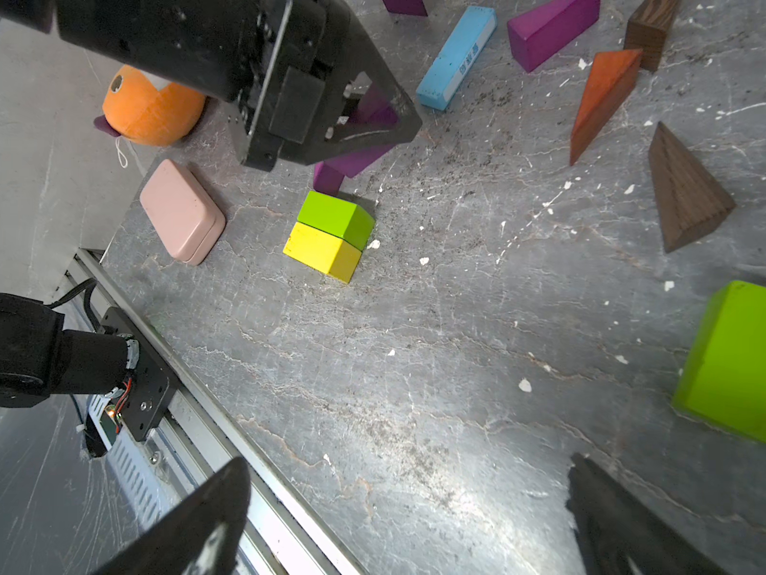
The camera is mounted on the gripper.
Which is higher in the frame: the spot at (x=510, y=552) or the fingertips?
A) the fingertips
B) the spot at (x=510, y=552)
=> A
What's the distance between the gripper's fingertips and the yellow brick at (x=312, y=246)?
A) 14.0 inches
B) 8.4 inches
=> B
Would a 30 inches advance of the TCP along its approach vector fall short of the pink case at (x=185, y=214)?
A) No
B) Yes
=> A
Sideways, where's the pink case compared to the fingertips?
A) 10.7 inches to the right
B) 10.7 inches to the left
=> B
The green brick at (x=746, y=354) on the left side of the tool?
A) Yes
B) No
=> B
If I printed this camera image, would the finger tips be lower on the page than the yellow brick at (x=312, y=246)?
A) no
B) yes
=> B
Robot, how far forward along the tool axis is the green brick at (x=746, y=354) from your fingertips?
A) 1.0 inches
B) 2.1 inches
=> B
